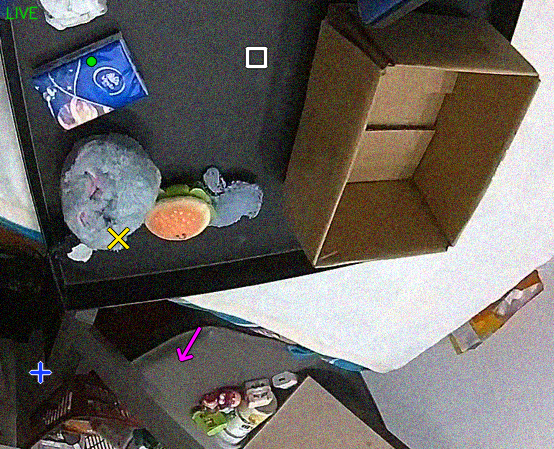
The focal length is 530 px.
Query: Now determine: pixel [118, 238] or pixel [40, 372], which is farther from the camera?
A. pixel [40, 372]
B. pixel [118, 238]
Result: A
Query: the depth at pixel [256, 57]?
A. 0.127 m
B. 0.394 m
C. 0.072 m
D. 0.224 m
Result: B
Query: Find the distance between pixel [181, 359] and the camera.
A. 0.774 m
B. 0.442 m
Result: A
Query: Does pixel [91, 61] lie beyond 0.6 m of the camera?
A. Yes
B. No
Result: B
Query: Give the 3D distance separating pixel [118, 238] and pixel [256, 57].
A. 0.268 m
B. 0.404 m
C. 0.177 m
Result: C
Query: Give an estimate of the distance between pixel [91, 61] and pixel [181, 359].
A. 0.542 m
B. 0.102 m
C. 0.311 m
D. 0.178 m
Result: A
